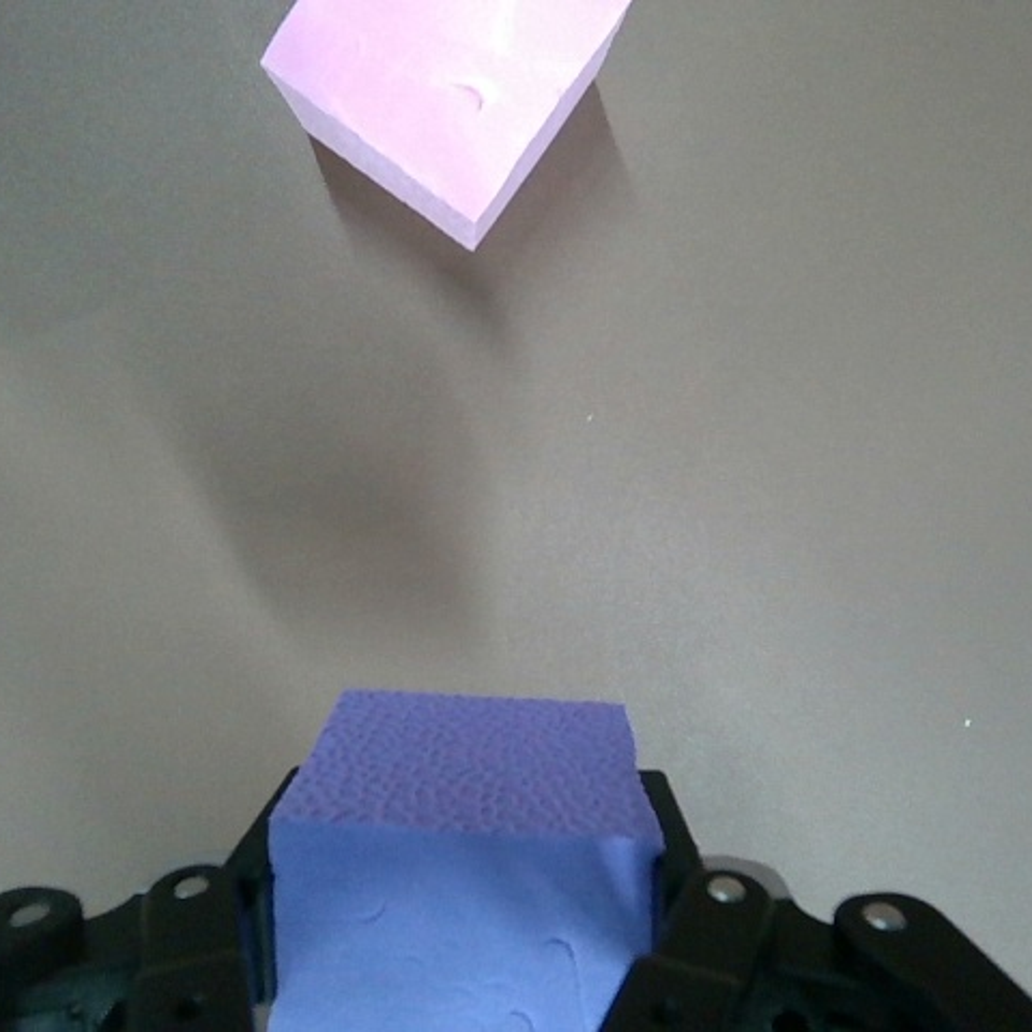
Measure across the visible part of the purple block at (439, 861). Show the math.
True size ≈ 5.8 cm
Opposite edges: (269, 861), (654, 861)
Size in the image = 654 − 269 = 385 px
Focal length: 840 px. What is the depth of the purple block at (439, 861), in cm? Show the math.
Distance = focal length × true size ÷ size in the image = 840 × 5.8 ÷ 385 = 12.7 cm
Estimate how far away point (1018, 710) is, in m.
0.298
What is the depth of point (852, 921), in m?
0.106
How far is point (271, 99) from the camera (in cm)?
23.9
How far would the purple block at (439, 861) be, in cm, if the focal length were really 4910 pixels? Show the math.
Distance = focal length × true size ÷ size in the image = 4910 × 5.8 ÷ 385 = 74.0 cm
